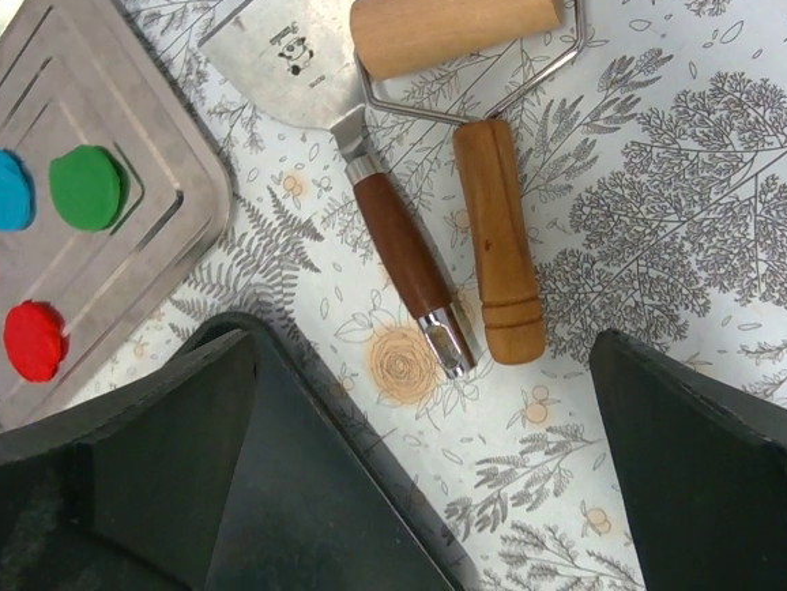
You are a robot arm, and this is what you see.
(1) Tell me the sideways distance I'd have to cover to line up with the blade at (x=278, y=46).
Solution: 3.1 in left, approximately.
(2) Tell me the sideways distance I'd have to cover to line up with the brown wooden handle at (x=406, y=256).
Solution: 0.4 in left, approximately.
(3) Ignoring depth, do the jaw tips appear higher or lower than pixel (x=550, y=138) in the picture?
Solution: In the picture, the jaw tips appear lower than pixel (x=550, y=138).
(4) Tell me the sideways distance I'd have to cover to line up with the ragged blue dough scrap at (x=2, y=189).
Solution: 12.4 in left, approximately.
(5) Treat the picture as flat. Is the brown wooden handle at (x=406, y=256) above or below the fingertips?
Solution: The brown wooden handle at (x=406, y=256) appears above the fingertips in the picture.
